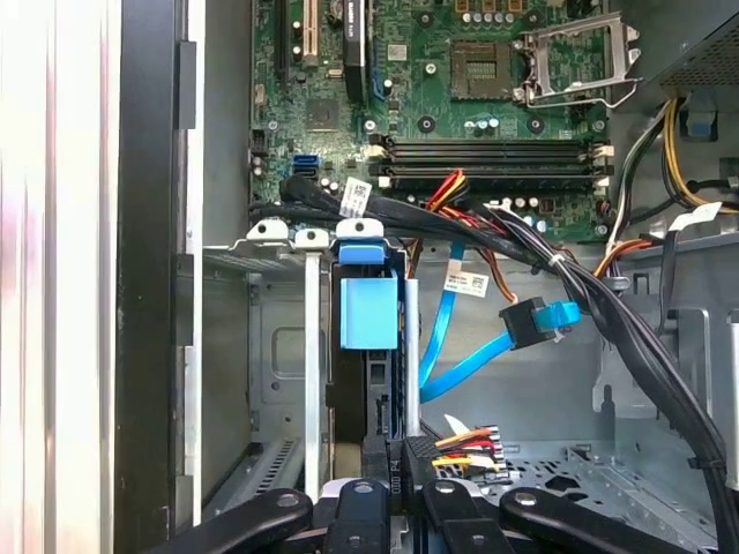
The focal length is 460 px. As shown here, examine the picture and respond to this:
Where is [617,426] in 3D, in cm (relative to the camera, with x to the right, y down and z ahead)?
(16.9, 9.7, 30.6)

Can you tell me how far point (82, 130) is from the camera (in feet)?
1.092

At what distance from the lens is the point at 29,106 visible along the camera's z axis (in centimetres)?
33.3

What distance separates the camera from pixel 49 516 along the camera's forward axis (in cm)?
32.4

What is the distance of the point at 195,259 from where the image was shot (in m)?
0.160

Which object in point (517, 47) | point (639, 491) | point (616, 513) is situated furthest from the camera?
point (517, 47)

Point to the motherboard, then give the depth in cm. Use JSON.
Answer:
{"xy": [462, 69], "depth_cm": 31.3}

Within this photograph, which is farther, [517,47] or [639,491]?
[517,47]

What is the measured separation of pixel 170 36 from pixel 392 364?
0.140 meters

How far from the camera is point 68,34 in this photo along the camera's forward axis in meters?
0.335

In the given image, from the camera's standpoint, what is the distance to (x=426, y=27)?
316 millimetres

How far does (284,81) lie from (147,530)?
0.275 meters

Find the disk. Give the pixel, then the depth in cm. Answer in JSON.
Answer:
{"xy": [367, 315], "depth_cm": 16.9}

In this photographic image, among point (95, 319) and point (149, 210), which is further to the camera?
point (95, 319)

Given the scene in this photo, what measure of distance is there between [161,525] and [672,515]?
9.27 inches

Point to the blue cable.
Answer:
(470, 365)

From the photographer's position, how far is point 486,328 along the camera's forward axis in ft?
1.064

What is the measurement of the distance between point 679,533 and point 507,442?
0.418ft

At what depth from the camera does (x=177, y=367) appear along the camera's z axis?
0.156 meters

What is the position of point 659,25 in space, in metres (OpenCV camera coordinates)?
(0.173, -0.152, 0.268)
